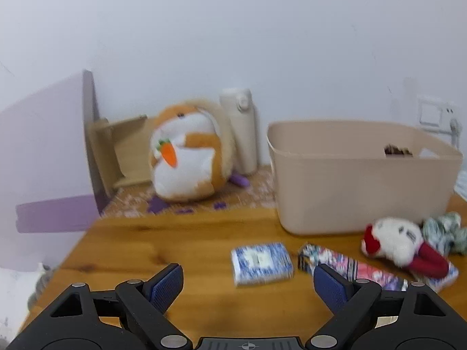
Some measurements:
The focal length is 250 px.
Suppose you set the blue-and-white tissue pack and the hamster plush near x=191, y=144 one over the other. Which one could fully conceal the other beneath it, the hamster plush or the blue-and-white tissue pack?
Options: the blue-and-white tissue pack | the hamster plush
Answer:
the hamster plush
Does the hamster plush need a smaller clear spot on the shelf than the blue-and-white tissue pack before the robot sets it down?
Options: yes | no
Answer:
no
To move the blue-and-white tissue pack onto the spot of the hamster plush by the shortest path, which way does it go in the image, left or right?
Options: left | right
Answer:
left
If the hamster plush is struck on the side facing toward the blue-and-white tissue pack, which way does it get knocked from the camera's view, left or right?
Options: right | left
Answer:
left
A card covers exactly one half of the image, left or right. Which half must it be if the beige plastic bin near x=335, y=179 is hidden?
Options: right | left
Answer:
right
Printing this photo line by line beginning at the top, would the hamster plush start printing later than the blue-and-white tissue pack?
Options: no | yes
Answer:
no
